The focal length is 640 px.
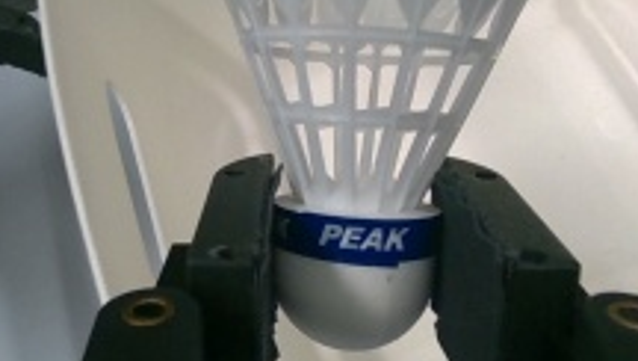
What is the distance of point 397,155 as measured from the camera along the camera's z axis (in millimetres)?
73

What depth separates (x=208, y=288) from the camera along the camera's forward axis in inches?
2.76

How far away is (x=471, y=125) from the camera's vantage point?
31.6 cm

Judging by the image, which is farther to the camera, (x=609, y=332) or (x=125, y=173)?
(x=125, y=173)

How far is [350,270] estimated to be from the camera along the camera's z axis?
0.259 ft

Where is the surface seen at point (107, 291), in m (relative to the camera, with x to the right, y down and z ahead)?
(-0.043, 0.023, 0.130)

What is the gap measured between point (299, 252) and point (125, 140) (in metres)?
0.14

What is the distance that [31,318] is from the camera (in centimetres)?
29.0

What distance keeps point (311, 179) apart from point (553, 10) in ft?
0.99

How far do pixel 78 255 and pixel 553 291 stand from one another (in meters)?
0.27

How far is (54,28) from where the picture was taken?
0.17m

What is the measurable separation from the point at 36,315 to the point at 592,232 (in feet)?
0.83

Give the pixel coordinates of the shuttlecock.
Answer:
(373,102)

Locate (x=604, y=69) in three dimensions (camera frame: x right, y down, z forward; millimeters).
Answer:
(141, -55, 323)

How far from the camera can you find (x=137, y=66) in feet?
0.77

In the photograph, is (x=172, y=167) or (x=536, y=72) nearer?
(x=172, y=167)

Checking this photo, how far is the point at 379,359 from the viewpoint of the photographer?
0.27 m

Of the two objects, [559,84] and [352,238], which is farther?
[559,84]
